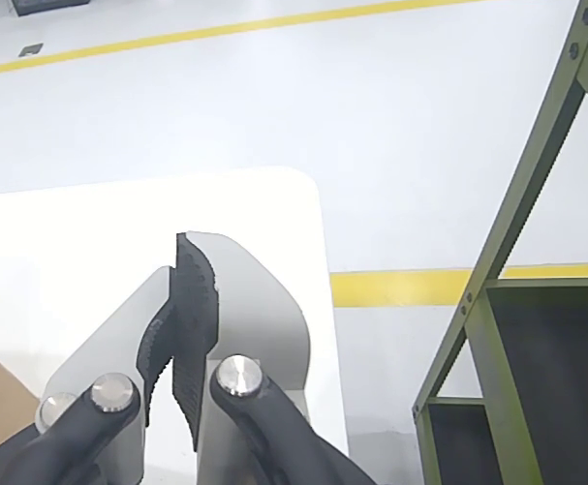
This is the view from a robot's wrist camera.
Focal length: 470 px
farther one between pixel (172, 423) and pixel (82, 42) = pixel (82, 42)
farther one between pixel (15, 401) and pixel (156, 116) = pixel (156, 116)
farther one between pixel (359, 256) and pixel (31, 376) = pixel (359, 256)
pixel (276, 221) depth value (centimetres) = 45
